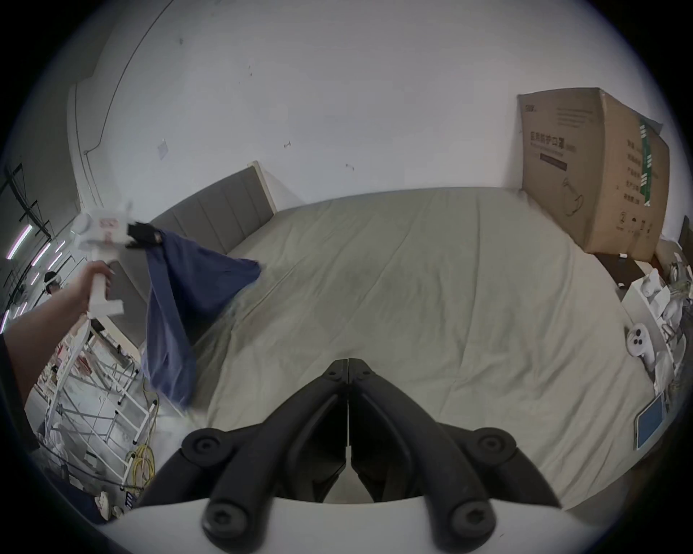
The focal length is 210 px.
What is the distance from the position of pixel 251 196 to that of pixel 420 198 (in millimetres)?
957

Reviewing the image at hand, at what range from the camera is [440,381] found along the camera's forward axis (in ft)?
0.85

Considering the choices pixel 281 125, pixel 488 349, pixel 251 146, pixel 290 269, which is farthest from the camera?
pixel 251 146

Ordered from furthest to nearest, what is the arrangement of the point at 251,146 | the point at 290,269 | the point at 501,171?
the point at 251,146
the point at 501,171
the point at 290,269

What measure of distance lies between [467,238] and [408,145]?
2.097ft

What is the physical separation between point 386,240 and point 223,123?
1.40m

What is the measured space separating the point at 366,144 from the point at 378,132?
9.2 centimetres

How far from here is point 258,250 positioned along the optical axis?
834 millimetres

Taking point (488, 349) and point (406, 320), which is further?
point (406, 320)

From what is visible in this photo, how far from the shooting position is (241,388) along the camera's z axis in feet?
1.08

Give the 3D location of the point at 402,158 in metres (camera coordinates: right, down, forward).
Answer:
(0.287, -0.605, 0.903)

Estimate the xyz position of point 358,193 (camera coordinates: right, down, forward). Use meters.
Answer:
(0.071, -0.480, 1.103)

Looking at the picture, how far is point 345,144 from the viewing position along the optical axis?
3.088 feet

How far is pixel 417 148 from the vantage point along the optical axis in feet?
2.78

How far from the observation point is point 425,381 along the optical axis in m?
0.27

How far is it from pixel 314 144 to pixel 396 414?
123.0cm

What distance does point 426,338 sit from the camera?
32.5 centimetres

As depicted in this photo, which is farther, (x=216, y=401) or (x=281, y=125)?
(x=281, y=125)

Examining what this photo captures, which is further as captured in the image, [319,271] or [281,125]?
[281,125]

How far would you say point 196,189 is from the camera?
141.3cm

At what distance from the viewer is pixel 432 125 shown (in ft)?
2.44

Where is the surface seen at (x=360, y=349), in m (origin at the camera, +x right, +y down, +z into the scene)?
(0.025, 0.126, 0.344)

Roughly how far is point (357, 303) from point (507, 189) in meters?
0.98
